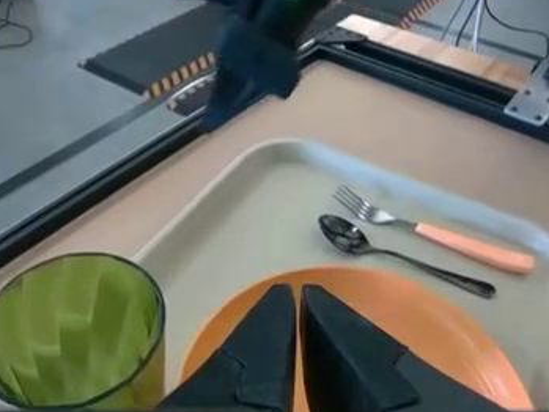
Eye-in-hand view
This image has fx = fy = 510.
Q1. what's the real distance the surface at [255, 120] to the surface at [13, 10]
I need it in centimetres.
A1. The distance is about 318.5 centimetres.

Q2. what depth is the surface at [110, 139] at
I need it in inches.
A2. Depth: 86.2 inches.

